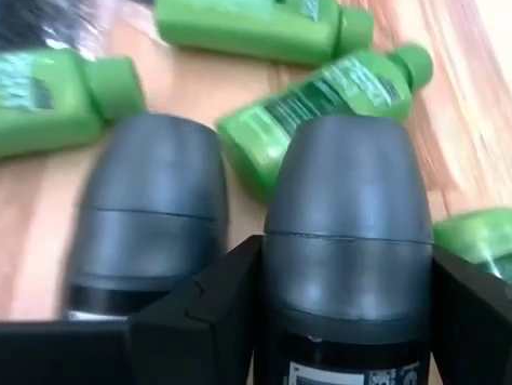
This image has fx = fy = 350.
- Suppose the dark blue-grey oblong mini bottle @ x=349, y=212 were placed in the green bottle @ x=321, y=98's spot. Would it appear larger in the camera image than it does now?
= no
- If the aim is to nudge the twin bottle @ x=152, y=207 so it ends up further from the green bottle @ x=321, y=98, should the gripper contact the twin bottle @ x=152, y=207 on its right or left side from the camera's perspective?
= right
- If the gripper slid straight sideways into the twin bottle @ x=152, y=207, which side of the twin bottle @ x=152, y=207, as the camera sees it, would take the hit, left or right?
= right
